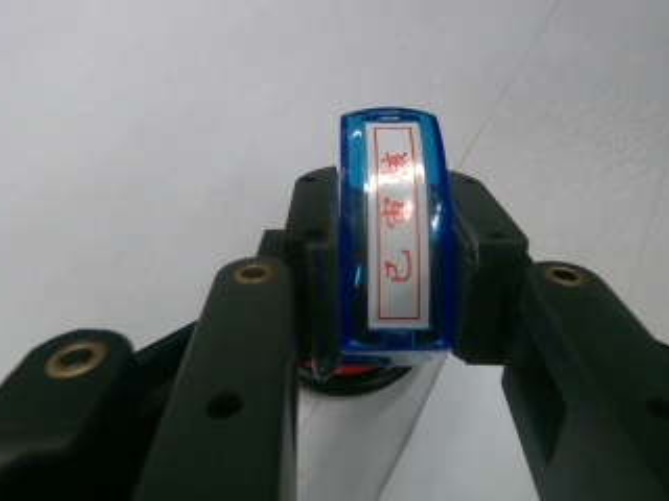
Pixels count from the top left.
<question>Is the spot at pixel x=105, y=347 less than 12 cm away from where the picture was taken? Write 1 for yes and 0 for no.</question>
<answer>1</answer>
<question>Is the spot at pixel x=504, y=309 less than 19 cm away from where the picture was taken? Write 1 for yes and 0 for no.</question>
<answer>1</answer>
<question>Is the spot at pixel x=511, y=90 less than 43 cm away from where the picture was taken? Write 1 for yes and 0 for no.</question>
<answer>1</answer>
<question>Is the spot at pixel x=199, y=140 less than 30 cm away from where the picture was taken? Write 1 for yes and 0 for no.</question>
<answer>1</answer>
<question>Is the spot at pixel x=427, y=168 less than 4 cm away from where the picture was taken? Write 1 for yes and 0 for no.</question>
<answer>0</answer>
